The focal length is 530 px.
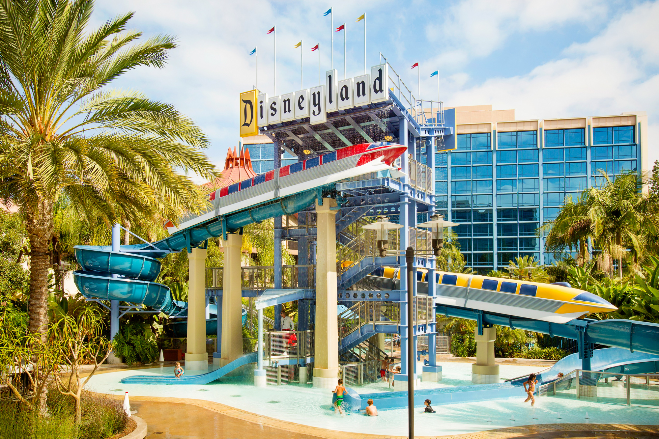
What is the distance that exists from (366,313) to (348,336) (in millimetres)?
1335

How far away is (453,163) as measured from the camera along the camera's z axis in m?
65.1

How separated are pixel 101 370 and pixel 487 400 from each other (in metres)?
17.2

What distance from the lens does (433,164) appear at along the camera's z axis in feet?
80.5

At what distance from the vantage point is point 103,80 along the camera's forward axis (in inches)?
524

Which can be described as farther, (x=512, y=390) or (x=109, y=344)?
(x=512, y=390)

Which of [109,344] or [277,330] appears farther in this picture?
[277,330]

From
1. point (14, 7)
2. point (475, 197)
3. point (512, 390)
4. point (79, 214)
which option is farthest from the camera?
point (475, 197)

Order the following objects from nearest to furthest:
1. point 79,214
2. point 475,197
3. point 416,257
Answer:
1. point 79,214
2. point 416,257
3. point 475,197

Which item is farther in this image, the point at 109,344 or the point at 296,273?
the point at 296,273

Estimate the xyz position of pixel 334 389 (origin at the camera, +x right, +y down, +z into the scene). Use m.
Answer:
(0.20, 6.27, 19.50)

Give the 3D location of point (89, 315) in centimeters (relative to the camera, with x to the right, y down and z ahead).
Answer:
(-570, 229, 1257)

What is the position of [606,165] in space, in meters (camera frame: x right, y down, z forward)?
(32.11, -6.26, 61.25)

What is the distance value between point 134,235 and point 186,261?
10119 mm

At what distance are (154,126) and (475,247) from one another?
55.6 m

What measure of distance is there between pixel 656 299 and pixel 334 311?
12.0 meters

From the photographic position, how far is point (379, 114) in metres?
21.7

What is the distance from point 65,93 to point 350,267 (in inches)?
513

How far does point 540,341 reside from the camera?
31.1 m

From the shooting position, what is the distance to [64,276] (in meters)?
31.4

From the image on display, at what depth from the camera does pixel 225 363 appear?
77.1ft

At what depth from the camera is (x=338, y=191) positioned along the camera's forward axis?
22.1m

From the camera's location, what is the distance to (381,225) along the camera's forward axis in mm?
11742
